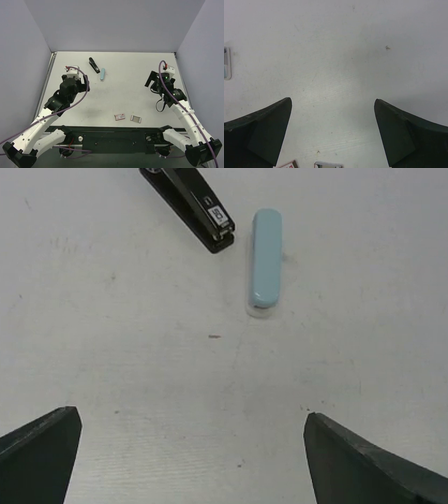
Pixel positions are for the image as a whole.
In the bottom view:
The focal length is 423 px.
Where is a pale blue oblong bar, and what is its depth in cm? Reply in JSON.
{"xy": [265, 258], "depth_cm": 41.8}
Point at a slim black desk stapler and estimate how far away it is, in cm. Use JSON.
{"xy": [185, 186], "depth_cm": 43.6}
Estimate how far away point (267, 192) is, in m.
0.50
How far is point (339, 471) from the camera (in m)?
0.11
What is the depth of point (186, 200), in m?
0.48
